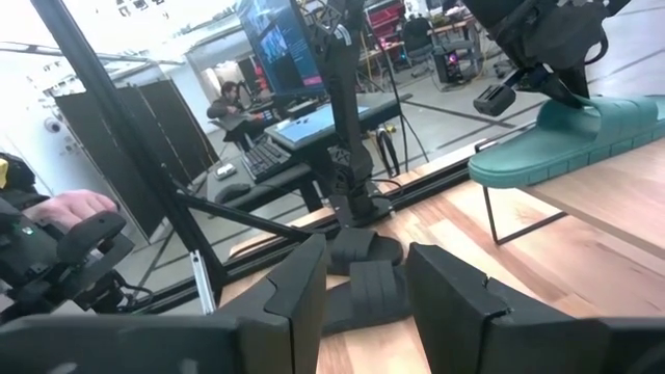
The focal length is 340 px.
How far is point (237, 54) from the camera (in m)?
4.66
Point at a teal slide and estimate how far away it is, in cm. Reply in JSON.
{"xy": [576, 136], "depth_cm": 42.4}
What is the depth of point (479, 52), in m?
4.84
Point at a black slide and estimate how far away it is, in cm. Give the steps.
Pixel: (368, 300)
Endpoints: (355, 263), (368, 326)
Apparent size = √((368 − 355)² + (326 − 263)²) = 64 px
Physical size ≈ 9.5 cm
Distance from the camera = focal length × physical size ÷ apparent size = 340 × 9.5 ÷ 64 = 50.5 cm
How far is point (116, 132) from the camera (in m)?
0.61
